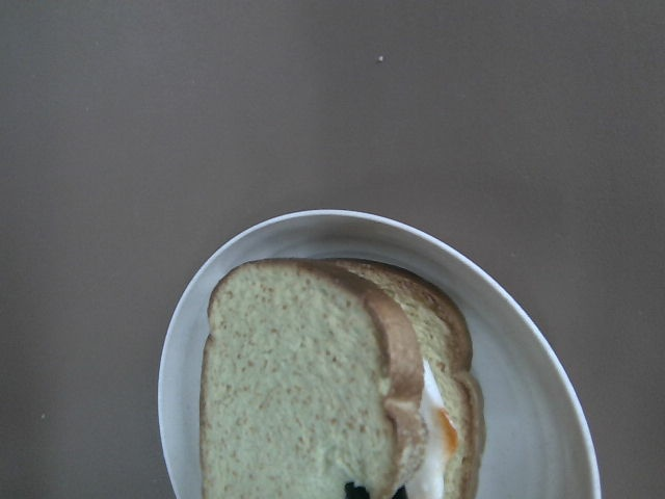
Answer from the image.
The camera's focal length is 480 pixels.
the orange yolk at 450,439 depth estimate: 6.9 inches.
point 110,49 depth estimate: 11.4 inches.
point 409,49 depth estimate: 7.8 inches.
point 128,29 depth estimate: 11.0 inches.
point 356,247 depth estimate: 8.1 inches.
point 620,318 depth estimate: 6.7 inches.
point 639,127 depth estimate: 6.4 inches.
